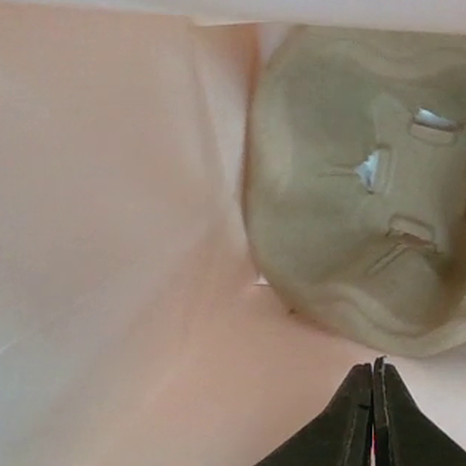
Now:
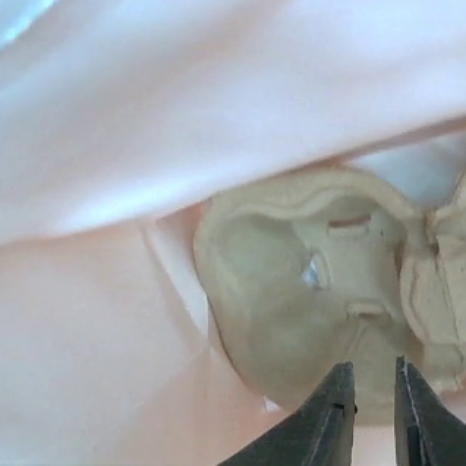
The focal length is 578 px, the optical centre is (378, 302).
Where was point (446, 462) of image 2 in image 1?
on the gripper
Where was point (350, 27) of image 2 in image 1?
out of view
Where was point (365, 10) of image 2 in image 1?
out of view
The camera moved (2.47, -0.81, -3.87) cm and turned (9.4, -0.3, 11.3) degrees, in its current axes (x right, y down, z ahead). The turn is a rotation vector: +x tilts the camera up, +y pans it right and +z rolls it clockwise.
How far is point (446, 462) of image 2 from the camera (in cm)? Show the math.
Same point in image 1: it moves with the camera, so can't triangulate
Depth by eye ~ 8.3 cm
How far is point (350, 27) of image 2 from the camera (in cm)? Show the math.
Same point in image 1: out of view, so can't triangulate
Depth by eye ~ 17.9 cm
